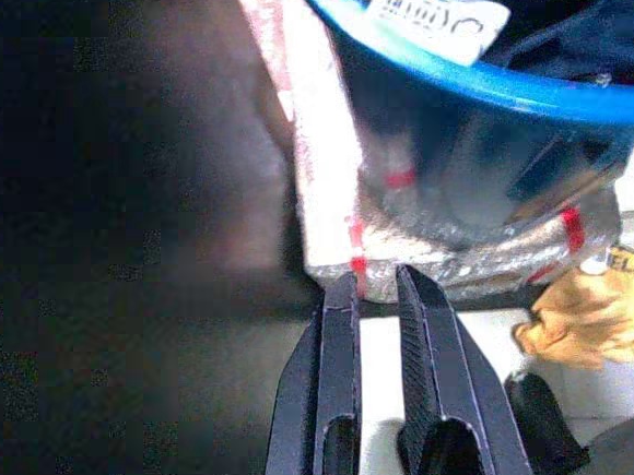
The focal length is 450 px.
Prompt: What depth does the camera see the spot at pixel (480, 269) at, in cm? A rough figure will do. Just the number.
Response: 50

Prompt: Compute the depth of the spot at pixel (575, 382) in camera coordinates. (in cm) A rough figure will do. Just the number.
Response: 61

Prompt: how far away is the spot at (329, 174) from the camera in this shot
(in cm) A rough figure will do. Just the number.
Response: 49

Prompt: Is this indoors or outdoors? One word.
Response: indoors

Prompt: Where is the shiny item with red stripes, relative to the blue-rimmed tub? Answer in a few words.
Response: under the tub

Prompt: What distance separates the spot at pixel (274, 166) from the camera, in cm? A rough figure will do. Just the number.
Response: 42

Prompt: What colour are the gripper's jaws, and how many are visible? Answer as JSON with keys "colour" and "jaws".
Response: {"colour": "black", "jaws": 2}

